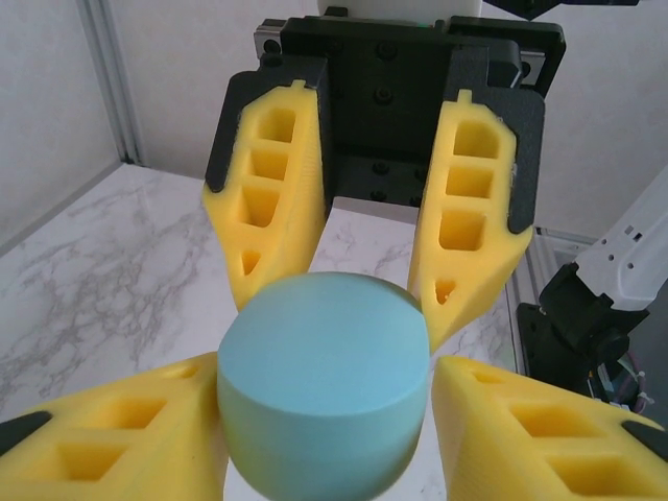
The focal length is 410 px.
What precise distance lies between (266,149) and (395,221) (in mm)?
617

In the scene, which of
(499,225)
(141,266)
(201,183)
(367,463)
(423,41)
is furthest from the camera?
(201,183)

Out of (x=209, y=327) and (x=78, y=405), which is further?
(x=209, y=327)

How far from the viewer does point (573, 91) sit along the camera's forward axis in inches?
23.14

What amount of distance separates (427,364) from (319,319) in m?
0.02

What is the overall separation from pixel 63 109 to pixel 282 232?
0.73m

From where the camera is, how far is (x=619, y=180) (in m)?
0.65

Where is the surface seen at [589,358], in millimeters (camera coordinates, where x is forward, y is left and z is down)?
(434, -277, 117)

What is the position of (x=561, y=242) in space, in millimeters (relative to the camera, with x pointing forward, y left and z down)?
(706, -400, -12)

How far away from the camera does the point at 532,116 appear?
0.331ft

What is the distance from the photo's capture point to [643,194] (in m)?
0.36

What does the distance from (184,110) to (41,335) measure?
46.2cm

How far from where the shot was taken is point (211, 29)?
65.3 centimetres

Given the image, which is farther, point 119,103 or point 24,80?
point 119,103

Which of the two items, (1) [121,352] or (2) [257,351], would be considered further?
(1) [121,352]

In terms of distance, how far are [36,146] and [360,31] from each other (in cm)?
68.9

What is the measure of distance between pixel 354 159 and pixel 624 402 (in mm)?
517

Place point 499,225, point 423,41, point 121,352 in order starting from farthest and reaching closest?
1. point 121,352
2. point 423,41
3. point 499,225

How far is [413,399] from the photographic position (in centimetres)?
6.5

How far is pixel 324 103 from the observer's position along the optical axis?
0.12m

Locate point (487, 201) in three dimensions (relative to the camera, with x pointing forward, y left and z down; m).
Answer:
(0.096, -0.037, -0.011)

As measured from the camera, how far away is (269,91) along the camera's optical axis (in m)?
0.11

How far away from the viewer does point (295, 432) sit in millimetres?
58
